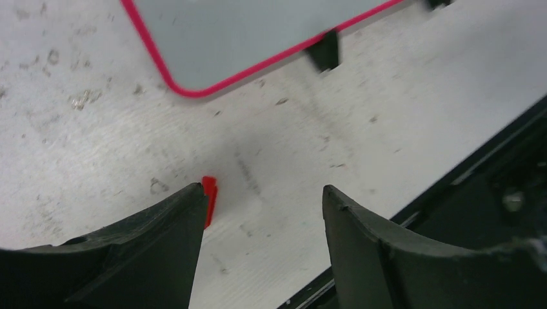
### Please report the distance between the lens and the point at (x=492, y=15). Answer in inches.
approx. 12.5in

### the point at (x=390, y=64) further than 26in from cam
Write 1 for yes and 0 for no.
0

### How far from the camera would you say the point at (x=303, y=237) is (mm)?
approx. 252mm

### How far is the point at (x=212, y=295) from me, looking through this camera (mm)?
approx. 228mm

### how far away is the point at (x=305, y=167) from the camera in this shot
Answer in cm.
approx. 25.0cm

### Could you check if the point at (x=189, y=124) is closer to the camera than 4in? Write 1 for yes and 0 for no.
0

